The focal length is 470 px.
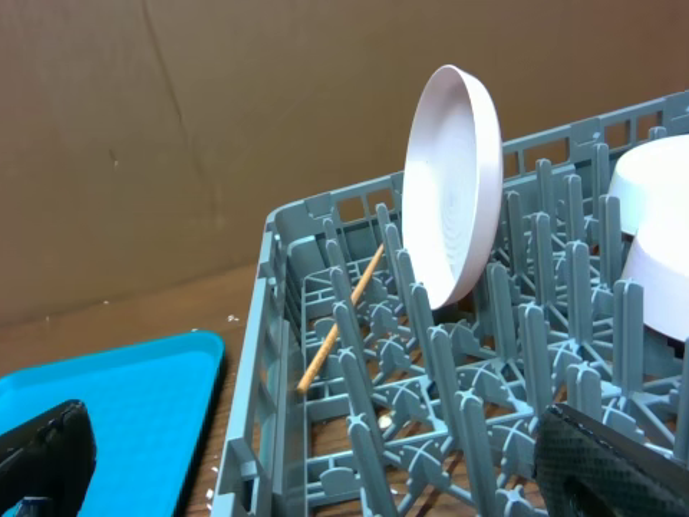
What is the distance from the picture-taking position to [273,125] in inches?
22.37

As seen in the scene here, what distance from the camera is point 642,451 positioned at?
7.4 cm

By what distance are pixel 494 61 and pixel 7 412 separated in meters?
0.665

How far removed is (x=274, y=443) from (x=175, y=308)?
377 mm

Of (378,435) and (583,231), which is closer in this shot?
(378,435)

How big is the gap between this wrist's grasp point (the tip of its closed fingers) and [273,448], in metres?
0.179

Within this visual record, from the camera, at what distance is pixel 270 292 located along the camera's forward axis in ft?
1.191

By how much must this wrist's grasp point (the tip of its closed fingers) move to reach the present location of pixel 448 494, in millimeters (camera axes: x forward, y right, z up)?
(174, 65, -100)

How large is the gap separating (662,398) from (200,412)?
1.047 feet

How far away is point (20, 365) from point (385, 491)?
0.537 meters

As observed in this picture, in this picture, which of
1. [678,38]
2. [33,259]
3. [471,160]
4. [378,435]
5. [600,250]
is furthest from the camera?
[33,259]

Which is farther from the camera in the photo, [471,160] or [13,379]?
[13,379]

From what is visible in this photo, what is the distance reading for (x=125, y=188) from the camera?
1.945 ft

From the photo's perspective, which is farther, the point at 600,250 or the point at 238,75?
the point at 238,75

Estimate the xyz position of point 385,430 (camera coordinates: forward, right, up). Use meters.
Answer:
(0.317, 0.027, -0.116)

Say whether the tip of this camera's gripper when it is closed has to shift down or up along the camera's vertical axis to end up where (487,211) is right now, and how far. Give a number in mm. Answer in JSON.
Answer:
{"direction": "up", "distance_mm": 63}

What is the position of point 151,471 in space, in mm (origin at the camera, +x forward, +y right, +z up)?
(341, -146, -161)

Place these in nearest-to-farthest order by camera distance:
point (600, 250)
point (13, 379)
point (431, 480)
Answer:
point (431, 480) < point (600, 250) < point (13, 379)

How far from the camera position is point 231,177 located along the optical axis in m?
0.594

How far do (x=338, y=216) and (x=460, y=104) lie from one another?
0.190 meters

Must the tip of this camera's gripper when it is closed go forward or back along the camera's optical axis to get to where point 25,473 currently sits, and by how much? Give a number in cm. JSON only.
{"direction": "back", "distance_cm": 2.4}

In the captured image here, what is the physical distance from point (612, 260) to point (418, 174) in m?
0.175

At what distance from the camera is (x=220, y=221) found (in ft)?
2.037

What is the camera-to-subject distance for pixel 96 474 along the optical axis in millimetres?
352

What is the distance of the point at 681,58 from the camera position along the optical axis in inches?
22.40

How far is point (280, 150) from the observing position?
1.911 ft

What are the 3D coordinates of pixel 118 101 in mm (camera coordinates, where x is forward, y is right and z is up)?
(543, -274, 191)
